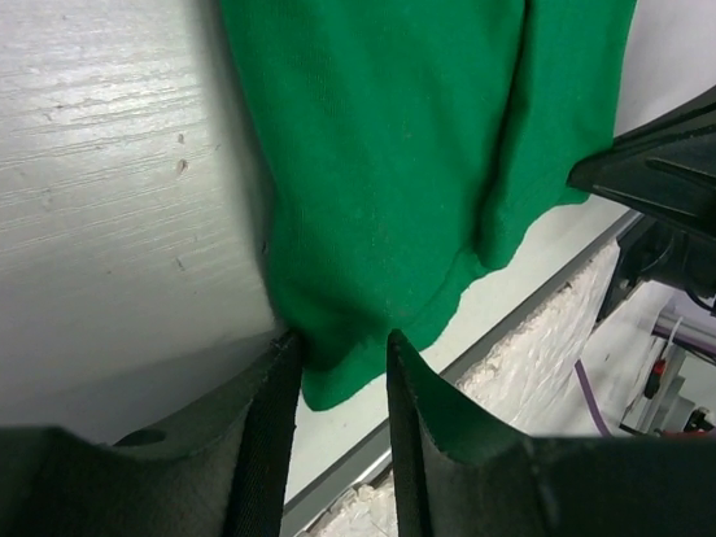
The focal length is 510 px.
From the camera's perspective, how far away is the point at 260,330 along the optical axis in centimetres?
13.8

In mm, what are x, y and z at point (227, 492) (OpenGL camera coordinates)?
(-17, -30, -67)

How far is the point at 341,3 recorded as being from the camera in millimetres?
109

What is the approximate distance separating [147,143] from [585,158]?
0.708 feet

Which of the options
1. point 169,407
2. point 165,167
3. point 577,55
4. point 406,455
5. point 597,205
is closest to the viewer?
point 406,455

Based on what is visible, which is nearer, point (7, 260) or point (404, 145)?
point (7, 260)

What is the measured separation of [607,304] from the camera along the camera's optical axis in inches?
17.02

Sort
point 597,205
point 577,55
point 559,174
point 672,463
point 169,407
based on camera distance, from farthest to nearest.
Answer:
point 597,205
point 559,174
point 577,55
point 169,407
point 672,463

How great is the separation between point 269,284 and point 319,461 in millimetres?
89

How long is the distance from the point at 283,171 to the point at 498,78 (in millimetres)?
90

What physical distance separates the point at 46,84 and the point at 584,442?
8.9cm

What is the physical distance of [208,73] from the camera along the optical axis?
0.099 metres

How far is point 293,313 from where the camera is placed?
0.139m

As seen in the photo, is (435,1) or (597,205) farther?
(597,205)

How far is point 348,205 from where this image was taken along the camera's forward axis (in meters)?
0.129

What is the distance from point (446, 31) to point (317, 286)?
3.04 inches

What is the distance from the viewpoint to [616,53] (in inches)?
8.56

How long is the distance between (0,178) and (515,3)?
0.457 ft

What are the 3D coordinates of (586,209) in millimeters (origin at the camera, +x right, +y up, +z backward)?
(145, 37, -318)

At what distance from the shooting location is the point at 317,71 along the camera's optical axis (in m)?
0.109

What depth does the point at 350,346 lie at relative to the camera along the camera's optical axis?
15.2 cm

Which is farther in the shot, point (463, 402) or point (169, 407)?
point (169, 407)

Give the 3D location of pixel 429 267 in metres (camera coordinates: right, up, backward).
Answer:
(0.024, 0.000, -0.171)
